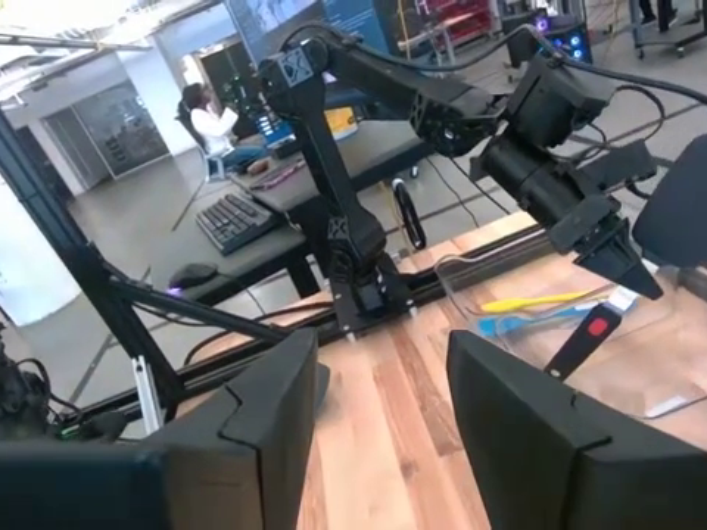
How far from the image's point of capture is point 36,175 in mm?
623

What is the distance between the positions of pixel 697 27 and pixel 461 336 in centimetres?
576.8

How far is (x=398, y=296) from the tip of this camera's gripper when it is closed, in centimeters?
65.8

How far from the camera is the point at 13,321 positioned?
4.085m

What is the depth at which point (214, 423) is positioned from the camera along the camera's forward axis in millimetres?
62

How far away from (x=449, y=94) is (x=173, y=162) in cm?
554.6

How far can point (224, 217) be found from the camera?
1343 millimetres

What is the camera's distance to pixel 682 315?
22.10 inches

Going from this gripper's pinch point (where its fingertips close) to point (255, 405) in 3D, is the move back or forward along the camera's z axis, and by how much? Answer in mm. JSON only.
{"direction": "back", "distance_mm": 42}

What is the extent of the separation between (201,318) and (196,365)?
5.46 inches

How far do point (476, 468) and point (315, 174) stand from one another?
0.619m

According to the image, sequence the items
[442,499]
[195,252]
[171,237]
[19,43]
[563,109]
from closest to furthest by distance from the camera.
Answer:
[563,109], [442,499], [195,252], [171,237], [19,43]

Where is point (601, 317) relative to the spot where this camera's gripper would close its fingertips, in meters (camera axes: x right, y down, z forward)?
(0.225, 0.030, 0.343)

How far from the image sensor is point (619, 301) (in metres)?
0.457

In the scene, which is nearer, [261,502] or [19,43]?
[261,502]

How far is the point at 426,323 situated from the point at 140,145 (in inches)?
214.05

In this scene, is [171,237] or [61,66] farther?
[61,66]

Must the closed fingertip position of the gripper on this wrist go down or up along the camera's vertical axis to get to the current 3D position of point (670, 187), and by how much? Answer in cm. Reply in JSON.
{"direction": "up", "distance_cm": 8.2}

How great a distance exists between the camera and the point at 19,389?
737 millimetres

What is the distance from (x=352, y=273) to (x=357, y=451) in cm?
27.5

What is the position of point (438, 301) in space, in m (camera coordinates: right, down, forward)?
(0.136, 0.058, 0.775)

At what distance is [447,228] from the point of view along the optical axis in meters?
3.049

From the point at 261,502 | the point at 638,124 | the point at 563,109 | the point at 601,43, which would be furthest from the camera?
the point at 601,43

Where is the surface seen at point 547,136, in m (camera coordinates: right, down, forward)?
(0.178, -0.119, 0.446)

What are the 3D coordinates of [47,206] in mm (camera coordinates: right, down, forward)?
(-416, -79, 634)

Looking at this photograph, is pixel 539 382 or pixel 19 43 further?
pixel 19 43

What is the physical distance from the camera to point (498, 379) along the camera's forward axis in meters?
0.078
